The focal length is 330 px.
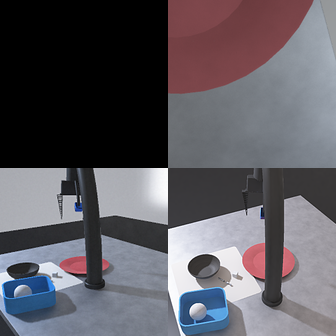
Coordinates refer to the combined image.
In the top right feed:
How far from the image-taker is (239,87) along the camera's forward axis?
1.157ft

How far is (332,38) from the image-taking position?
0.338 metres

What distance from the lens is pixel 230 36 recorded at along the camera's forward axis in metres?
0.314

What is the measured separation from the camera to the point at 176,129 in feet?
1.210

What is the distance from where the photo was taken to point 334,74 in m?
0.359

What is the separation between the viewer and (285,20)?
30.8 cm
